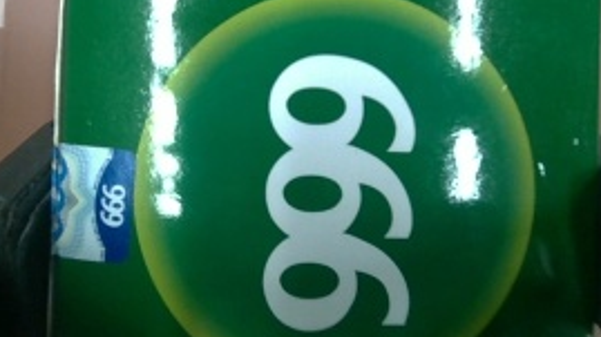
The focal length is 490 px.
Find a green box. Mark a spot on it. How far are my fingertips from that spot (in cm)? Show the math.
Where the fingertips would meet: at (296, 137), depth ≈ 11.4 cm
Green box: at (329, 159), depth ≈ 7.1 cm
Ahead = object depth - fingertip depth = 7.1 - 11.4 = -4.3 cm
Right of the fingertips ≈ 0.1 cm
Down from the fingertips ≈ 0.0 cm
Distance = √(ahead² + right² + down²) = √((-4.3)² + 0.1² + 0.0²) = 4.3 cm
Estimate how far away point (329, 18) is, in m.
0.071
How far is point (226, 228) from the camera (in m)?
0.071
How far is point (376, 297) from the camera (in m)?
0.070
